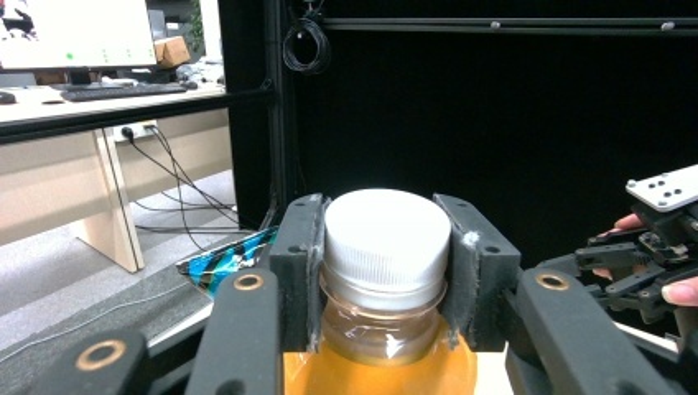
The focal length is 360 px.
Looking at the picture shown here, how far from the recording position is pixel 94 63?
1.50 metres

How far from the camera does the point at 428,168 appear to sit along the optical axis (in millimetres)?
1223

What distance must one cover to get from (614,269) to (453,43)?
89.2cm

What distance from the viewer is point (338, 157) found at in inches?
55.18

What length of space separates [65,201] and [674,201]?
1620 millimetres

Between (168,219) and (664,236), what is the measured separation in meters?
2.11

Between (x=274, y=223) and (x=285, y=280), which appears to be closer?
(x=285, y=280)

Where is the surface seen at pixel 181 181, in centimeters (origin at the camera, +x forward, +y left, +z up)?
(157.8, 74.0, 7.2)

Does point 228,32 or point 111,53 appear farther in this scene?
point 111,53

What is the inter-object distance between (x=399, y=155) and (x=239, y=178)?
654 mm

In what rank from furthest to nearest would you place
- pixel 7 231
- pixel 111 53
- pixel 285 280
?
pixel 111 53
pixel 7 231
pixel 285 280

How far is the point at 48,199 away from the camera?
1.23 metres

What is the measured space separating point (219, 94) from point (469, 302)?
1.23 metres

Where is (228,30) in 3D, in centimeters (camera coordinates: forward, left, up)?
(119.4, 40.6, 56.4)

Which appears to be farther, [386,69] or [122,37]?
[122,37]

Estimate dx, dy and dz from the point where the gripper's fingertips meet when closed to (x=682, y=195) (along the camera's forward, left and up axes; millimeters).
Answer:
(164, -252, 10)

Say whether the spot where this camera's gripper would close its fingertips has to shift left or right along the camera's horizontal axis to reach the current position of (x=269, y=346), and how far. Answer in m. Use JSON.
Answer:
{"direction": "left", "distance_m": 0.021}

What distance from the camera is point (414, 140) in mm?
1218

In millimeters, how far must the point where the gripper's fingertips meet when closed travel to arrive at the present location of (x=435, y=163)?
1134

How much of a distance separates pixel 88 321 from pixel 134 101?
83.2cm

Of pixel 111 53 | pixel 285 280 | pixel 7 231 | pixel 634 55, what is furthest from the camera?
pixel 111 53

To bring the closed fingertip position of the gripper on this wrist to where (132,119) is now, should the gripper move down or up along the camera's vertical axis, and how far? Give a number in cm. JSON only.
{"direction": "up", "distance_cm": 21.9}

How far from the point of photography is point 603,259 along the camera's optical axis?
1.126 feet

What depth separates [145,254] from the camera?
1.68m

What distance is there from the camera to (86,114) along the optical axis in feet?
2.81

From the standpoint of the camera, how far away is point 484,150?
1109 mm

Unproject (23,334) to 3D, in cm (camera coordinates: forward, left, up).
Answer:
(125.1, 114.5, -48.2)
